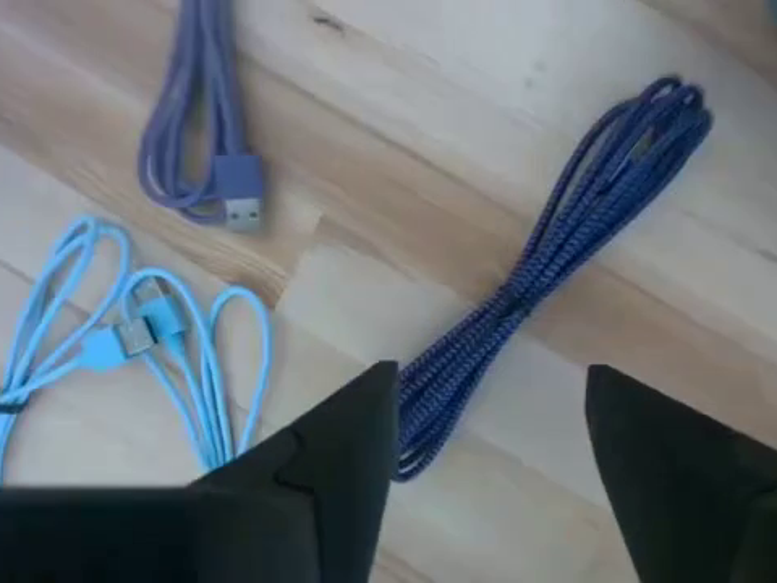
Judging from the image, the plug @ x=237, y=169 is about 1 inch long.
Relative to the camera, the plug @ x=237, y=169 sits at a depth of 7 inches.
